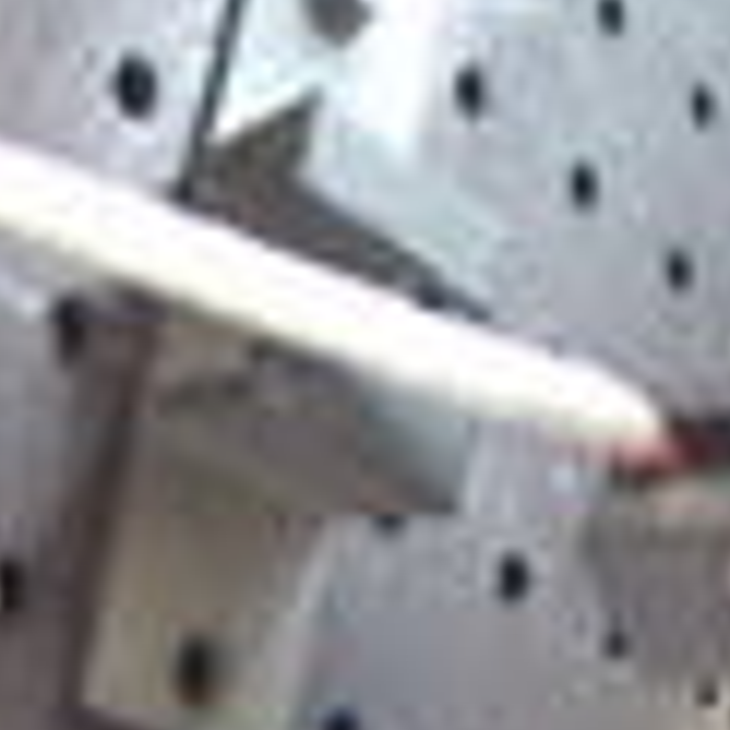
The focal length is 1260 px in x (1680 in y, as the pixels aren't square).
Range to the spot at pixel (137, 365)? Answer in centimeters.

15.0

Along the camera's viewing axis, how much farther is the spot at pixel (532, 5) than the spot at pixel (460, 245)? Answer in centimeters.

4.8

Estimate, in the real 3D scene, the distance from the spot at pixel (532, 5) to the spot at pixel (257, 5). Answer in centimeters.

5.2

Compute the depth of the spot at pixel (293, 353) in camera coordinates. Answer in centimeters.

12.9

